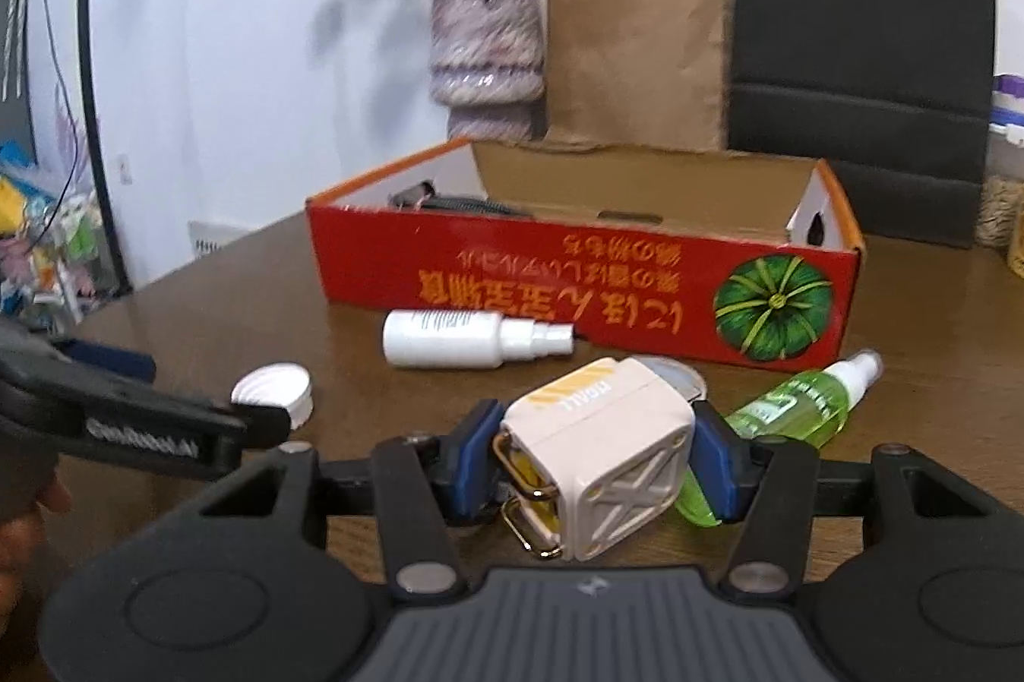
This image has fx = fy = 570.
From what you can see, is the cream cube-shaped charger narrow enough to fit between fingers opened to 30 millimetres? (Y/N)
N
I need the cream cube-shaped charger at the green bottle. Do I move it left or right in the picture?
right
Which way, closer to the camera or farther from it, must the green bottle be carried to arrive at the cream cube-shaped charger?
closer
